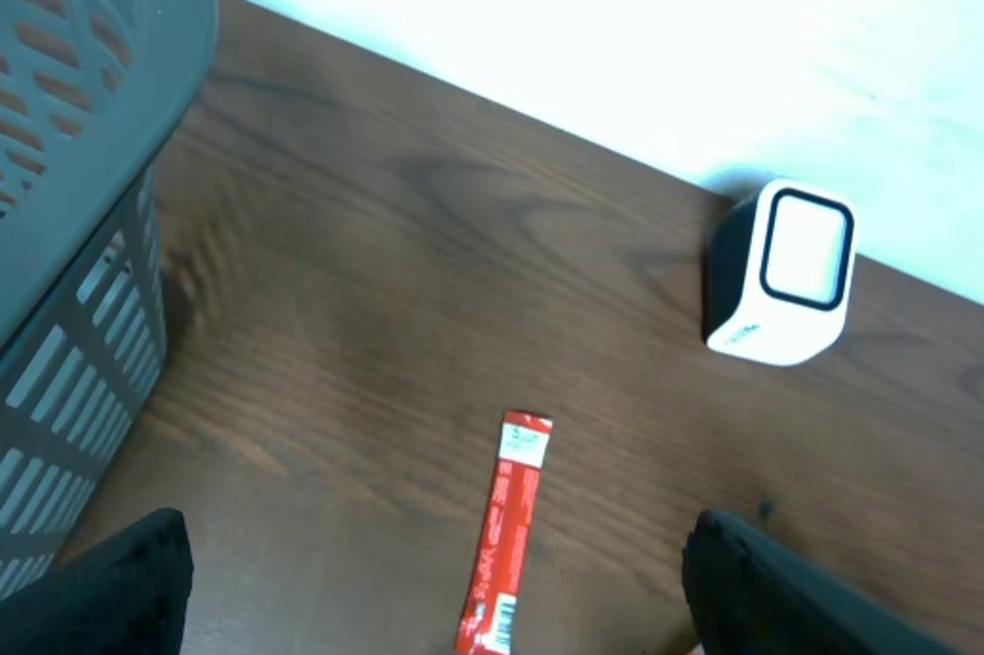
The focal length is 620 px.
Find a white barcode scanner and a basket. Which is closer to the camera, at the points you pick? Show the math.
White barcode scanner: at (781, 254), depth ≈ 45.4 cm
Basket: at (10, 84), depth ≈ 24.7 cm
Depths: 24.7 < 45.4
Answer: basket
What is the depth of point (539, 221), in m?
0.503
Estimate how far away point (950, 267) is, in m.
0.565
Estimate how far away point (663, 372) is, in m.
0.481
